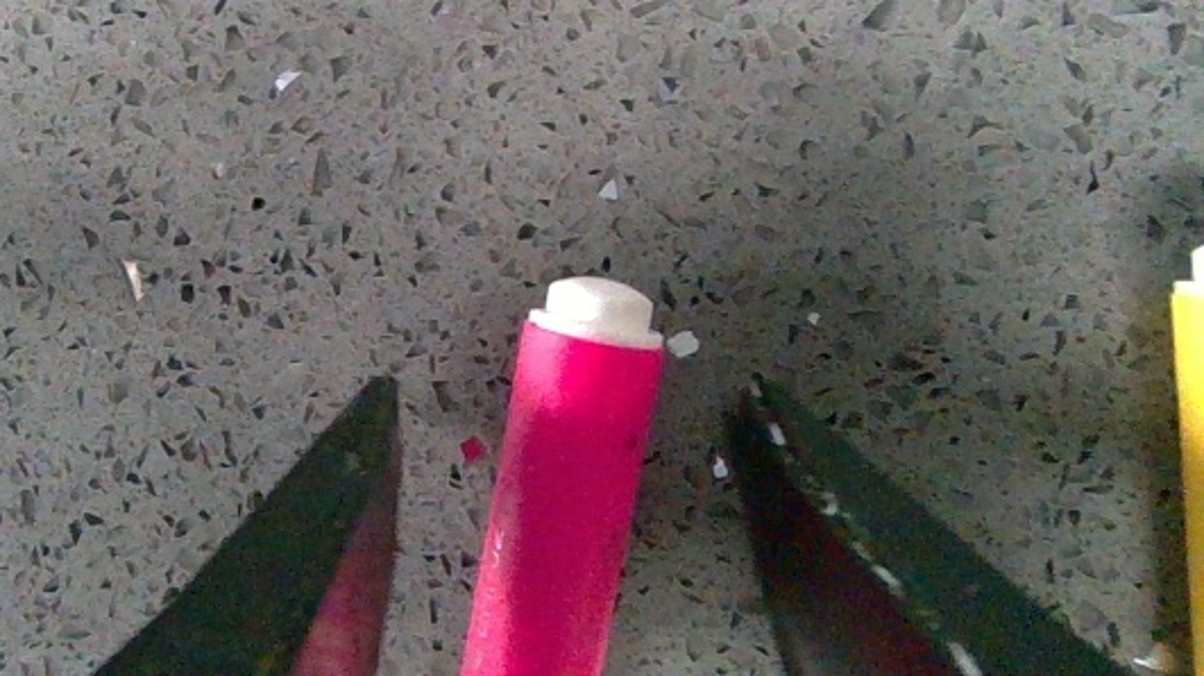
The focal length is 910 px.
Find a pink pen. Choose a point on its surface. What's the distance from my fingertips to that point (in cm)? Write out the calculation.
Where the fingertips would meet: at (549, 406), depth ≈ 10.0 cm
Pink pen: at (592, 357), depth ≈ 9.7 cm
Ahead = object depth - fingertip depth = 9.7 - 10.0 = -0.3 cm
Right of the fingertips ≈ 0.4 cm
Down from the fingertips ≈ -0.6 cm
Total distance = √(ahead² + right² + down²) = √((-0.3)² + 0.4² + (-0.6)²) = 0.8 cm
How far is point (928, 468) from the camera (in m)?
0.100
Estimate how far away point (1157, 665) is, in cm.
9.4
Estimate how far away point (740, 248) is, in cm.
10.6
